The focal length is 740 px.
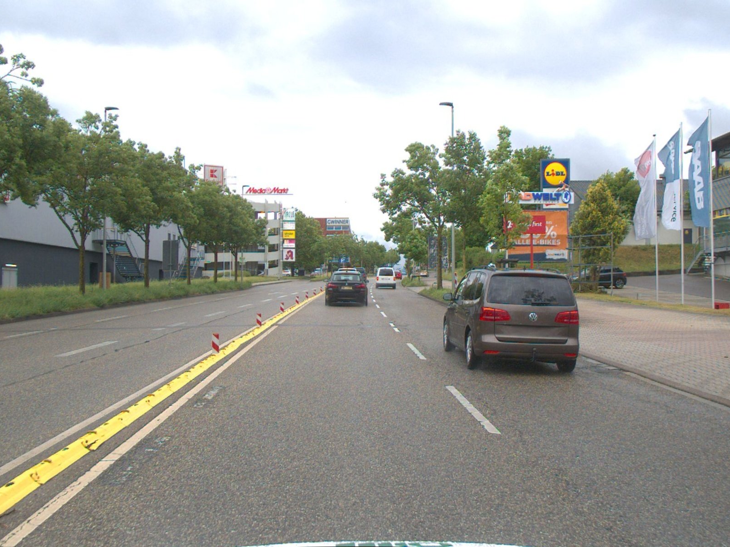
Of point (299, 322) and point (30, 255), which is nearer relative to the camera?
point (299, 322)

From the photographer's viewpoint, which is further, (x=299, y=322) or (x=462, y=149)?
(x=462, y=149)

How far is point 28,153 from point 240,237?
38.6 meters

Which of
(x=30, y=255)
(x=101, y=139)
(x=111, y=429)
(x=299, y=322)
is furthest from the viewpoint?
(x=30, y=255)

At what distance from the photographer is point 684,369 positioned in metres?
11.6

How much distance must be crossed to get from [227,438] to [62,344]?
413 inches

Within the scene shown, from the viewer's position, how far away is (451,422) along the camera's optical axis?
24.4 ft

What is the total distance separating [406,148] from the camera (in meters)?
47.0

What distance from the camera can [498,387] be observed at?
9.84 m

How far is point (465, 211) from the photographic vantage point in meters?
34.7

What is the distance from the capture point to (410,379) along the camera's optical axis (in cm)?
1034

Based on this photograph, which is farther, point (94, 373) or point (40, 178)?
point (40, 178)

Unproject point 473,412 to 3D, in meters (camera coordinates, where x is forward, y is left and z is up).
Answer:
(7.93, -1.16, -1.43)

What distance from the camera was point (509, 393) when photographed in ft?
30.6

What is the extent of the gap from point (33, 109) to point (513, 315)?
21.6 m

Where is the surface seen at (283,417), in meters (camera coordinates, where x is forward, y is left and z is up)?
(7.57, 0.84, -1.41)

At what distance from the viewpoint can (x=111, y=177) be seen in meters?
34.3

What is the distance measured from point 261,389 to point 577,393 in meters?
4.06

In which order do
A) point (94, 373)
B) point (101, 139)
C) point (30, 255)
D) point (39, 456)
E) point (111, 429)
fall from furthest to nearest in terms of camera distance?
point (30, 255)
point (101, 139)
point (94, 373)
point (111, 429)
point (39, 456)

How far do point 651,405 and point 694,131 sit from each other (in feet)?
72.6

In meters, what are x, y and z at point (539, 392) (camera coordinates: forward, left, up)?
(9.35, -2.21, -1.44)

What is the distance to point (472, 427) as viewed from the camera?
7.14 meters

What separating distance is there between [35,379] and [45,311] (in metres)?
18.9
